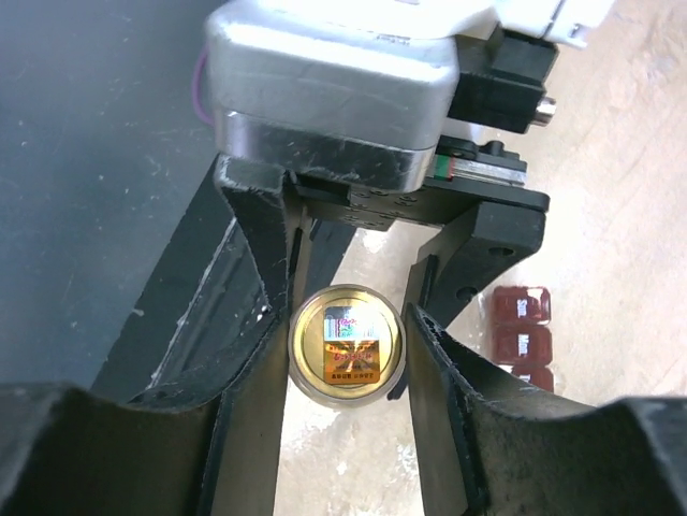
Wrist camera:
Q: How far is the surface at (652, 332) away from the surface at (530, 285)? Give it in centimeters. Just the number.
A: 9.1
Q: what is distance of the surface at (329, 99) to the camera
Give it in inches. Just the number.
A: 2.7
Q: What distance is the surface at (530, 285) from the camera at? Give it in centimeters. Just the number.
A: 33.0
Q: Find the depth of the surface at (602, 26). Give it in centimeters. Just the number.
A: 36.5
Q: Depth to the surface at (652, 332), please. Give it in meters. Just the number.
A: 0.309
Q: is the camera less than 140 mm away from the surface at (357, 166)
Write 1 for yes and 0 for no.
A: 1
